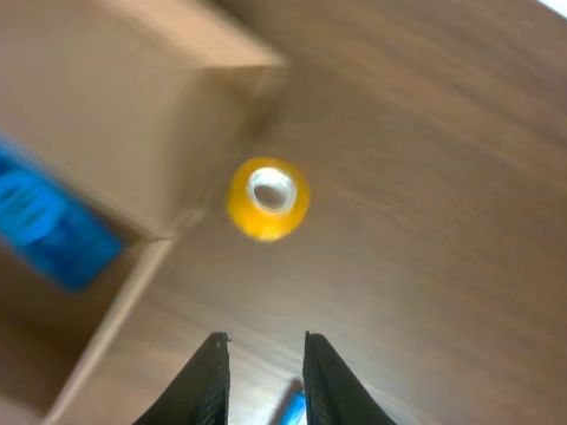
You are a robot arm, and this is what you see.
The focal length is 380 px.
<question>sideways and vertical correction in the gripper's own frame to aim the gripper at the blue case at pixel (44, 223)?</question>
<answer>left by 17.4 cm, down by 6.0 cm</answer>
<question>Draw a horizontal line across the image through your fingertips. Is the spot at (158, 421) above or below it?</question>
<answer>below</answer>
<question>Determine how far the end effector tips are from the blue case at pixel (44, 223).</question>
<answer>26.5 cm</answer>
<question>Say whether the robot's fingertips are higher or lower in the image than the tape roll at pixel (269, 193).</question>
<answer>lower</answer>
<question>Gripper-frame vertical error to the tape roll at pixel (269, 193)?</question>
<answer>down by 5.5 cm</answer>
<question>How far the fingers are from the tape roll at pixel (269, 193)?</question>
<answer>24.8 cm</answer>
